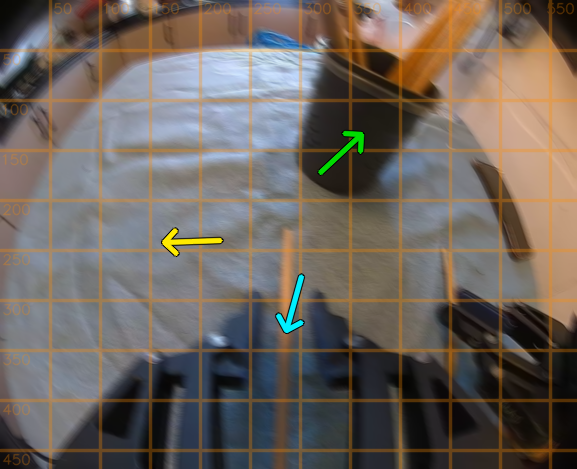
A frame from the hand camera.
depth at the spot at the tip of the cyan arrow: 4.7 in
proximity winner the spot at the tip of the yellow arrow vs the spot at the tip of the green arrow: The spot at the tip of the green arrow
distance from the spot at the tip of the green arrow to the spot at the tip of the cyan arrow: 4.8 in
